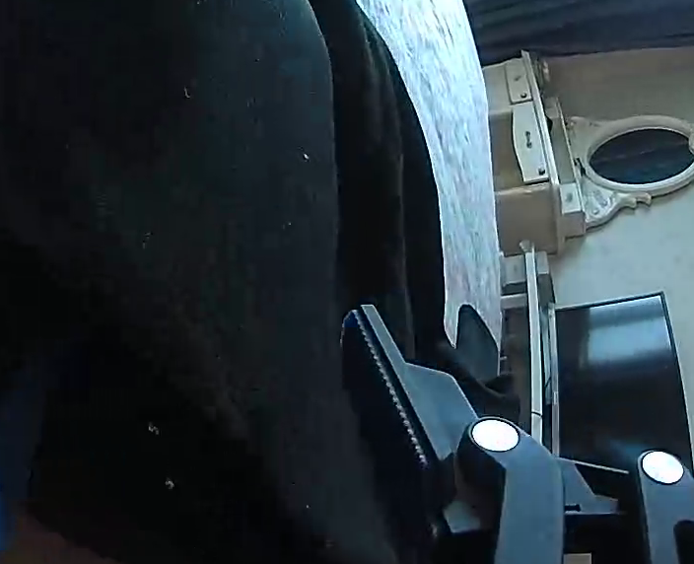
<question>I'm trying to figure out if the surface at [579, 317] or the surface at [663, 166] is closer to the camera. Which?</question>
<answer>surface at [579, 317]</answer>
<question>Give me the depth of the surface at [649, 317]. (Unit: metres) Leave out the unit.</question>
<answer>2.21</answer>
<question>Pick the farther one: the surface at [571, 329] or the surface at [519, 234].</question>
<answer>surface at [519, 234]</answer>
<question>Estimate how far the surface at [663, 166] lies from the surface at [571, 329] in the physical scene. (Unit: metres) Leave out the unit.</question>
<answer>1.23</answer>
